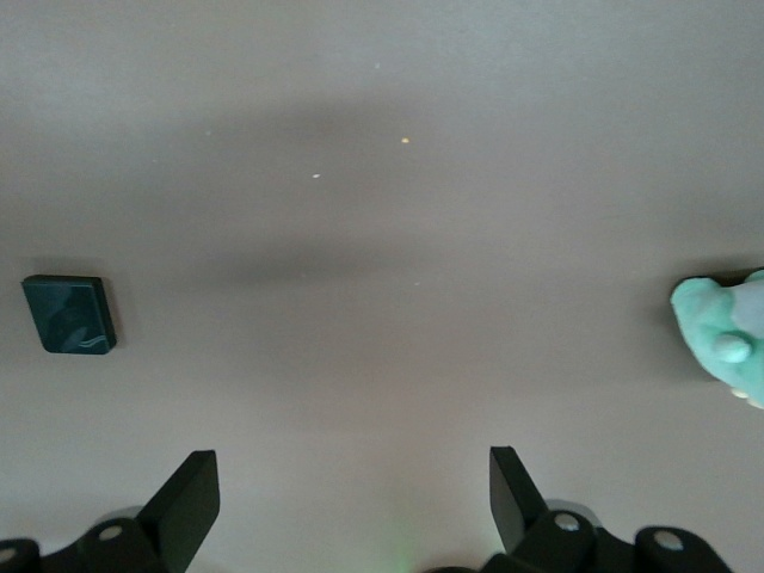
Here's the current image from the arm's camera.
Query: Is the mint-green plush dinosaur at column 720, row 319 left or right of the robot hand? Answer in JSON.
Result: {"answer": "right"}
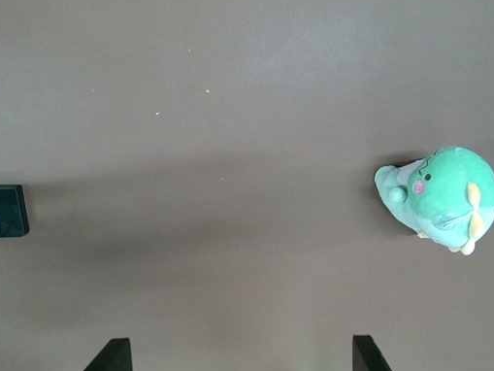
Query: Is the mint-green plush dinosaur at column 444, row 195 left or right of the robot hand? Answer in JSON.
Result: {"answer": "right"}
